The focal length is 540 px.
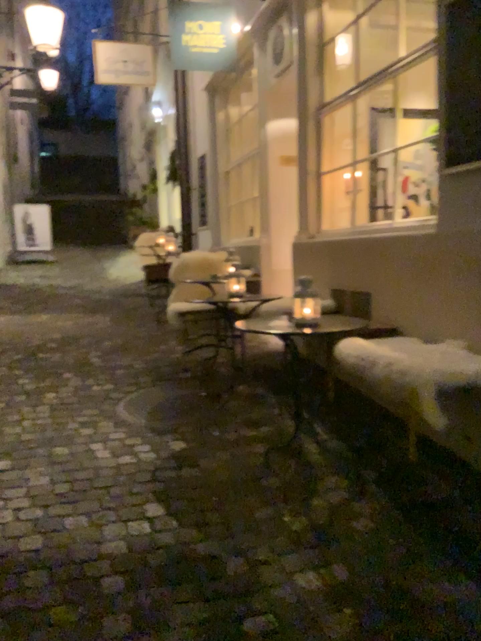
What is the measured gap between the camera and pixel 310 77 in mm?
4184

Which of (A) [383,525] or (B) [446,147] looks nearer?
(A) [383,525]

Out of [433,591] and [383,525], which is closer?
[433,591]

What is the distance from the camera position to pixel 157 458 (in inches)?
108

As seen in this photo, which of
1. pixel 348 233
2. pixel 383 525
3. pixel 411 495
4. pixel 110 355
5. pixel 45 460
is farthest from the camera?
pixel 110 355

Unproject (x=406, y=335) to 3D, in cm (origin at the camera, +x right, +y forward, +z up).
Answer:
(90, 290, -12)

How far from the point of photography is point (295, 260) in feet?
14.0

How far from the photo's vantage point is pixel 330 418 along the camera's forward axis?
3133 mm

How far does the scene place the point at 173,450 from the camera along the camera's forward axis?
111 inches

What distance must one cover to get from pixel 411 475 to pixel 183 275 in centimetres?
261

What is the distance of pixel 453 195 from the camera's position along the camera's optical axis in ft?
8.10

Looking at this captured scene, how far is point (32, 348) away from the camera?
4.53 metres

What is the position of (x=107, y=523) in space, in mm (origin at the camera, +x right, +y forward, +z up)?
(-525, 2145, -837)

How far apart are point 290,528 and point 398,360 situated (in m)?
0.87

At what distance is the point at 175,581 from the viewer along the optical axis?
1.84 meters

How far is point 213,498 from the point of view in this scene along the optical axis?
2.38 meters

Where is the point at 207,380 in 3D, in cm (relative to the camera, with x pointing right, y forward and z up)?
(-23, 387, -48)

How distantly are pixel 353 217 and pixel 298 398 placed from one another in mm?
1895

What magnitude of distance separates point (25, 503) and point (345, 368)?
1580 mm

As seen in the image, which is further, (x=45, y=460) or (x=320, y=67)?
(x=320, y=67)

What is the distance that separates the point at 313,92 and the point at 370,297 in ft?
6.15

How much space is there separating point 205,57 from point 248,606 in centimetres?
419

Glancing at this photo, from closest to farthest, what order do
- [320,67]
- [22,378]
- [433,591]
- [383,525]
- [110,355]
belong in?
1. [433,591]
2. [383,525]
3. [22,378]
4. [320,67]
5. [110,355]
